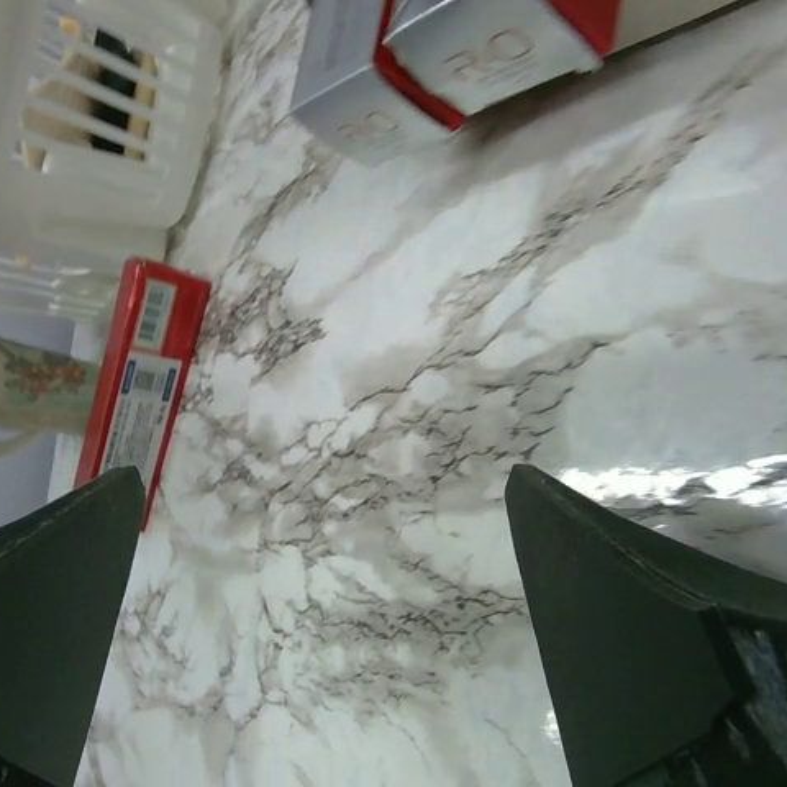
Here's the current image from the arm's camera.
Prompt: my fingertips and the white basket at [23, 238], less than 20 centimetres apart? True or false?
Response: false

Prompt: Under 20 centimetres from my fingertips to the red carton at [163, 302]? True or false?
Response: false

